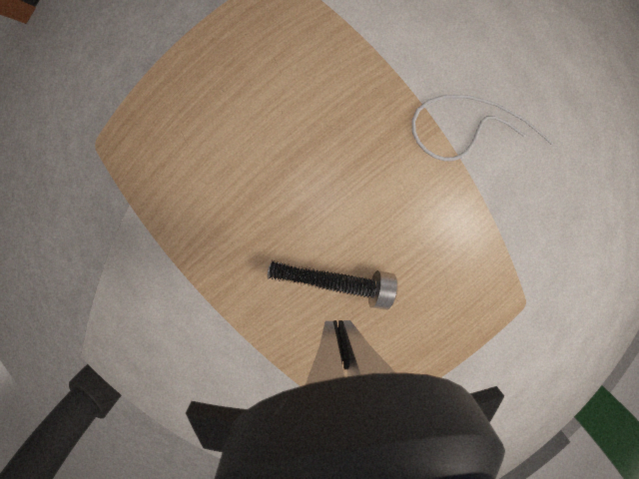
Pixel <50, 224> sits 82.8 centimetres from the camera.
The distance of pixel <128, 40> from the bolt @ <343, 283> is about 130.4 centimetres.
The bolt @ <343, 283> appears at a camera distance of 19.3 centimetres.
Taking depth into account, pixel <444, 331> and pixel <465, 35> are 29.5 centimetres apart.
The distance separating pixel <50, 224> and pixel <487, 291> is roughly 171.4 centimetres.
